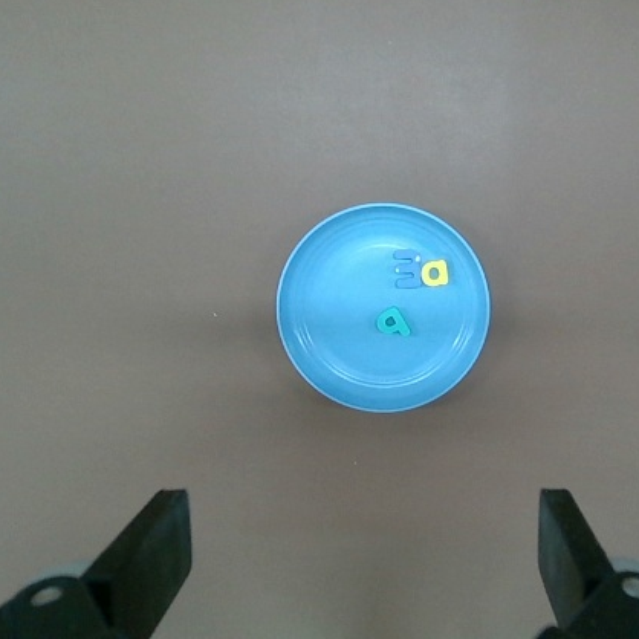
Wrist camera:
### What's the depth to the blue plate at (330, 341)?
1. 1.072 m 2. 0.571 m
2.

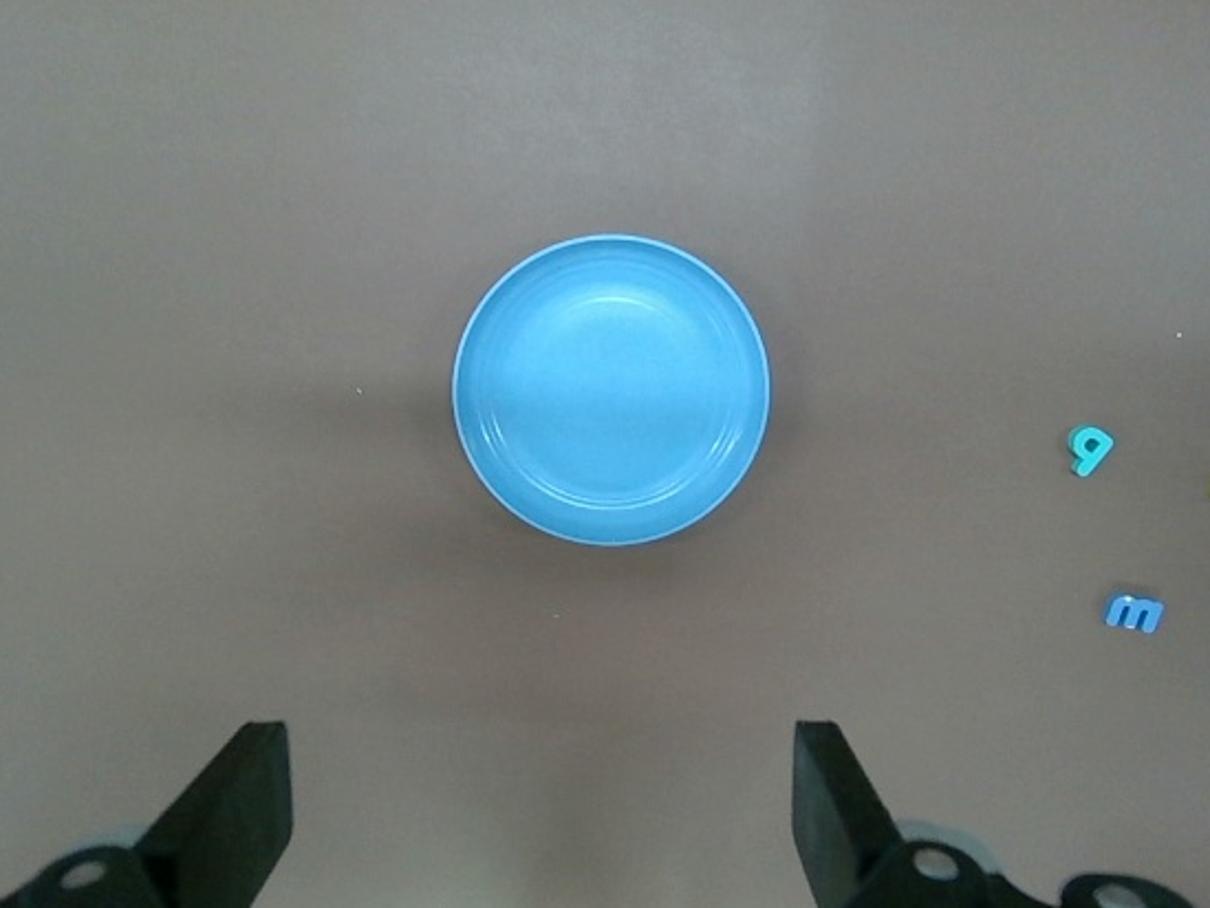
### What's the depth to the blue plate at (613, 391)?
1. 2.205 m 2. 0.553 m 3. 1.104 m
2.

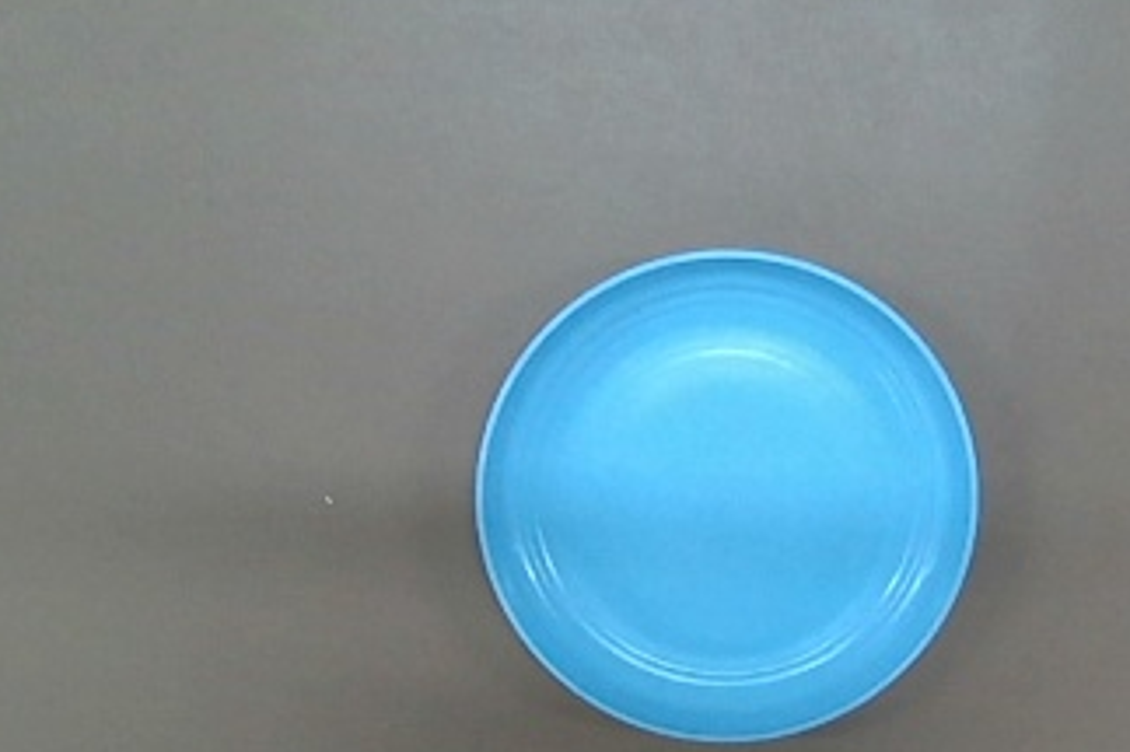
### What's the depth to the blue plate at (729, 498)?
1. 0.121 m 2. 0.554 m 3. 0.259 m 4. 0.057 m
2.

